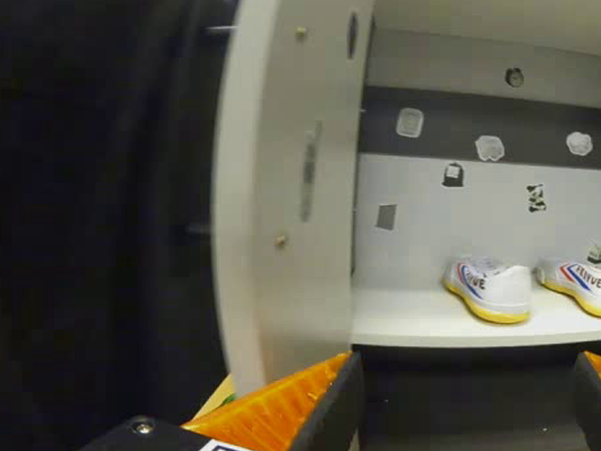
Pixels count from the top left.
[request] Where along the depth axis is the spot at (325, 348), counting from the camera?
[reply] Roughly 27.2 cm from the viewpoint.
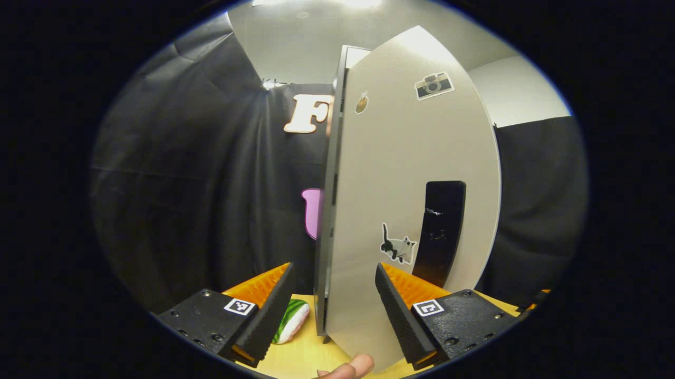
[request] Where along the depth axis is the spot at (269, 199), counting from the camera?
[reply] Roughly 81.9 cm from the viewpoint.
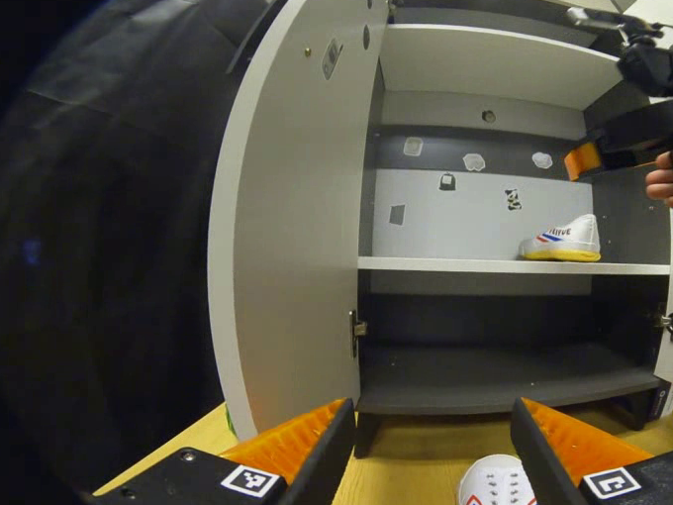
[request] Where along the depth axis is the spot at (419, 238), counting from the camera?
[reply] Roughly 63.0 cm from the viewpoint.
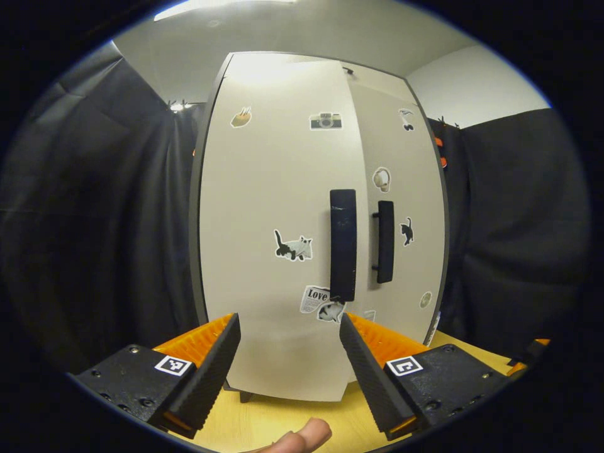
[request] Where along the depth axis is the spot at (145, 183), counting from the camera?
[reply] Roughly 66.3 cm from the viewpoint.
